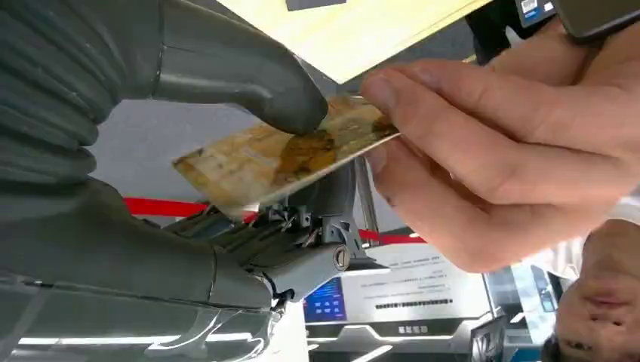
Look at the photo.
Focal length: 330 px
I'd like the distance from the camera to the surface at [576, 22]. It's roughly 13 centimetres from the lens.
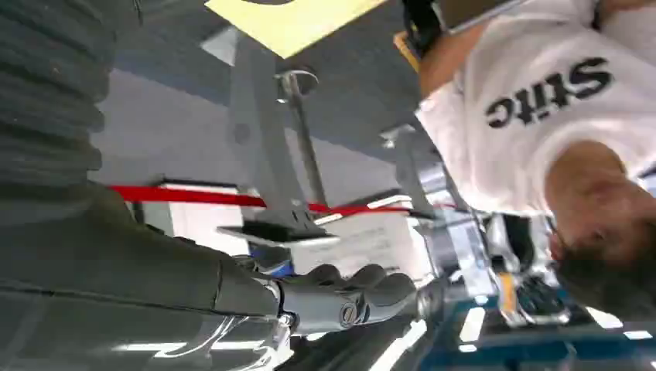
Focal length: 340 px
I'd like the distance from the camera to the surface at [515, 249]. It's roughly 150 centimetres from the lens.
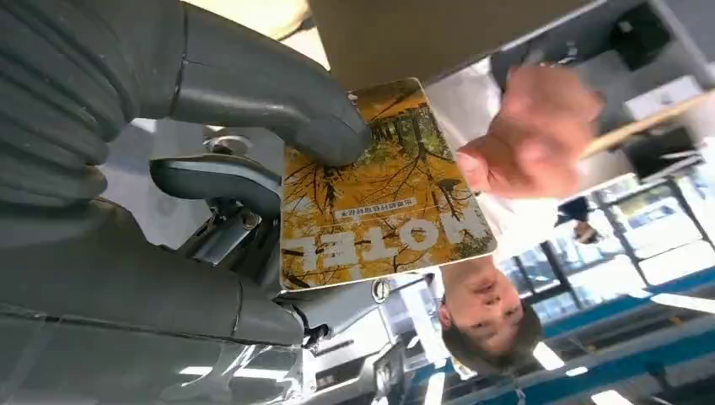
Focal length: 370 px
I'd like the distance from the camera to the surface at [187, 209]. It's roughly 140 centimetres from the lens.
